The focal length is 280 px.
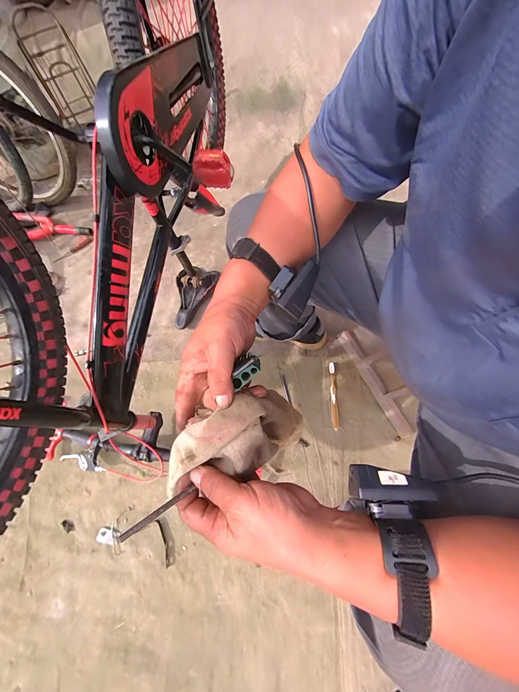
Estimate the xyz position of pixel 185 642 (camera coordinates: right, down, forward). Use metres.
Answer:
(-0.156, 0.627, 0.583)

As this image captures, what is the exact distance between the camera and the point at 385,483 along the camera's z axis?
0.823 ft

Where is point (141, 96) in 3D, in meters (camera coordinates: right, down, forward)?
(-0.183, -0.387, 0.429)

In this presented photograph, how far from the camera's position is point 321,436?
0.74 m

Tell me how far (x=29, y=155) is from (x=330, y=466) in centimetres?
148.3

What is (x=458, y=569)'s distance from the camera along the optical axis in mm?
195

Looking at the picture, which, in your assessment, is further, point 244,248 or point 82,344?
point 82,344

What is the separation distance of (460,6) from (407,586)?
1.186 feet

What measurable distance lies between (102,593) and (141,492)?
21.0 centimetres

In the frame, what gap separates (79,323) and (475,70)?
1.02 m

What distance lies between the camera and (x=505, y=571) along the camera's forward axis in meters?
0.19

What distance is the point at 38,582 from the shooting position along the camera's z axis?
62.5 cm

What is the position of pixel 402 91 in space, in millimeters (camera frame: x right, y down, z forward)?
(103, -184, 199)

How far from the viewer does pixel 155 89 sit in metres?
0.46

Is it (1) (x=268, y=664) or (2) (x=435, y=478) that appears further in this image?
(1) (x=268, y=664)

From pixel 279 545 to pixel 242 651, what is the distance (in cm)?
60.3

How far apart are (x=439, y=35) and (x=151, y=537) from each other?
89.2cm

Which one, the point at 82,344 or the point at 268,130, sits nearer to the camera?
the point at 82,344

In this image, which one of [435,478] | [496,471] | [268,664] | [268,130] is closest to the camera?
[496,471]

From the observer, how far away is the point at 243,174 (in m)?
1.08

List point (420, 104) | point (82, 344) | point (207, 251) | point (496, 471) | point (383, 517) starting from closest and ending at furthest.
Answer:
point (420, 104)
point (383, 517)
point (496, 471)
point (82, 344)
point (207, 251)

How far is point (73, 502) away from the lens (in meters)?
0.69

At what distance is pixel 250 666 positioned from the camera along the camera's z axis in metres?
0.56
